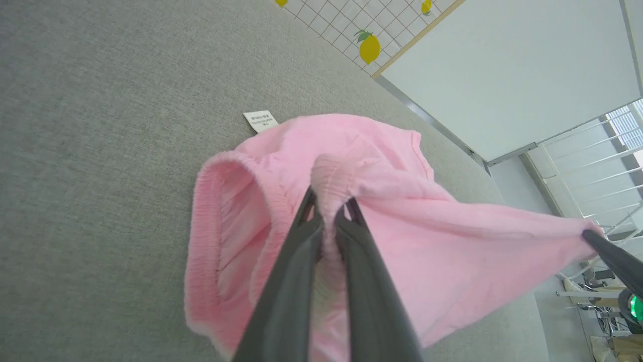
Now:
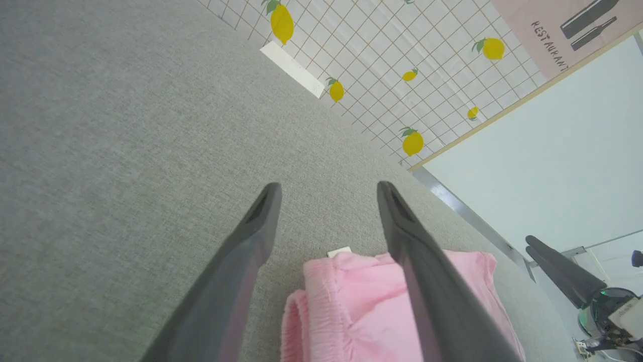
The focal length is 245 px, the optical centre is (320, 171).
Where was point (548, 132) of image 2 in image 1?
[504, 26]
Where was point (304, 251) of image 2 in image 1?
[213, 104]
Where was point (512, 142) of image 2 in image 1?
[470, 40]
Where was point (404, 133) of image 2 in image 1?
[359, 38]
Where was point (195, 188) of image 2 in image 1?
[80, 41]
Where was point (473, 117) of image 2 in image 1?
[427, 12]
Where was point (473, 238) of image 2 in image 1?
[414, 120]
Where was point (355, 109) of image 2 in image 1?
[305, 14]
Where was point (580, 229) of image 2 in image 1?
[533, 125]
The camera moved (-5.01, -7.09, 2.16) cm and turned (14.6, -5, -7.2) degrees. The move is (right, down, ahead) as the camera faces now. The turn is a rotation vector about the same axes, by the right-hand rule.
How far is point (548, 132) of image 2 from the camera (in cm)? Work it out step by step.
Match in image 1: (504, 26)
Lens distortion: too large to triangulate
Estimated depth ~ 94.0 cm
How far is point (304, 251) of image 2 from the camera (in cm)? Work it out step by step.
Match in image 1: (213, 104)
Lens distortion: small
Corrected for the turn = (213, 104) rotated by (-14.6, 5, 7.2) degrees = (246, 158)
Disparity in y = 158 - 251 = -93 px
Pixels from centre = 158 - 171 = -13 px
Depth = (focal length * move down - pixels from centre * move ahead) / disparity = (245 * (-7.09) - (-13) * 2.16) / (-93) = (-1737.05 - (-28.08)) / (-93) = -1708.97 / (-93) = 18.4 cm
